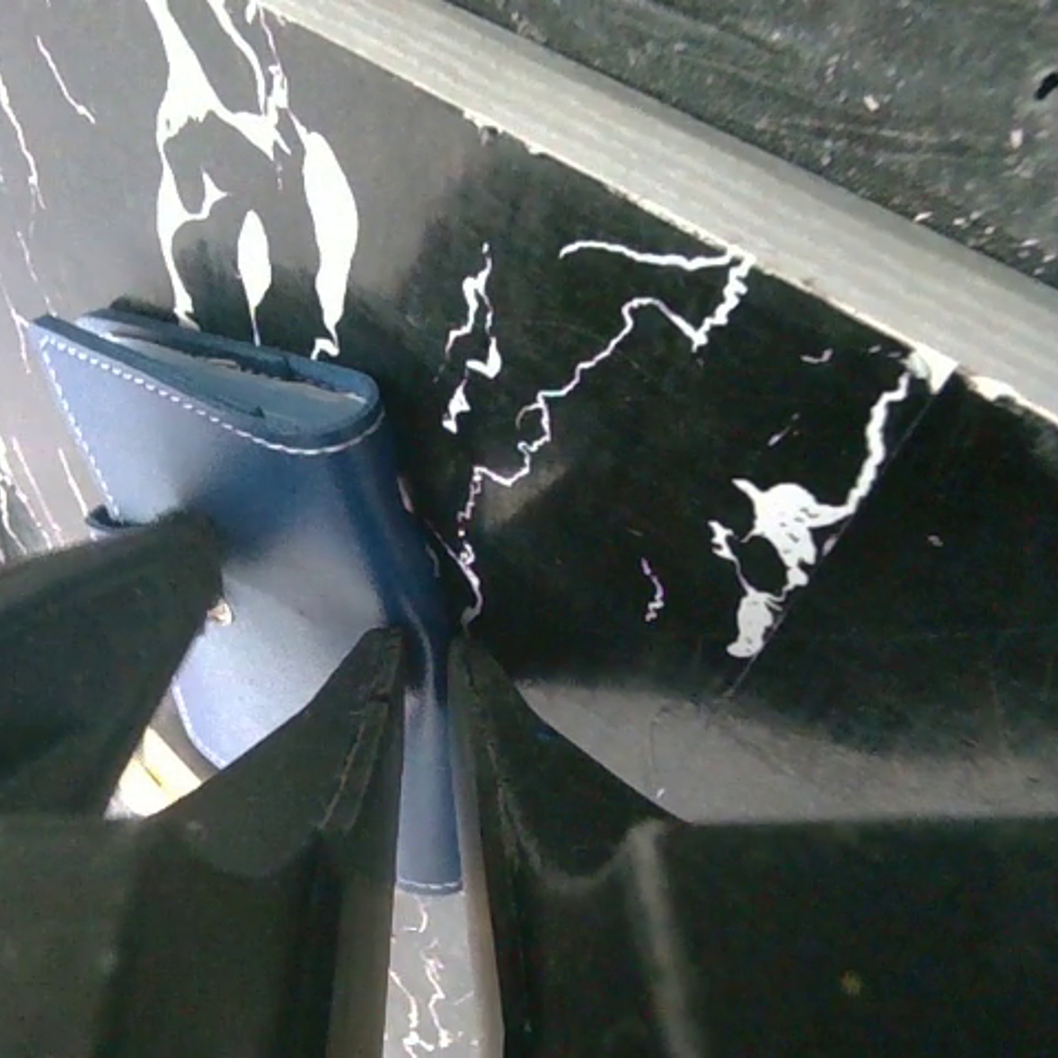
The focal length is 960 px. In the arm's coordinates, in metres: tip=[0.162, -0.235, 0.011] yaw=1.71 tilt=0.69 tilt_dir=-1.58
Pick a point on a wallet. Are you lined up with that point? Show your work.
Wallet: at (228, 430)
Going straight down, the gripper lands at: (443, 634)
Gap right in the image ≈ -0.025 m
Gap up in the image ≈ 0.038 m
Image right, in the arm's axes = (cos(yaw), sin(yaw)) = (cos(1.71), sin(1.71)) = (-0.139, 0.990)
Image up, in the arm's axes = (-sin(yaw), cos(yaw)) = (-0.990, -0.139)
Move = gap right × image right + gap up × image up = -0.025 × (-0.139, 0.990) + 0.038 × (-0.990, -0.139) = (-0.034, -0.030) m
New position = tip + move = (0.162, -0.235) + (-0.034, -0.030) = (0.128, -0.265) m
Length of the move = √((-0.034)² + (-0.030)²) = 0.045 m
Lined up (within 0.02 m)? 0.045 ≥ 0.02, so no
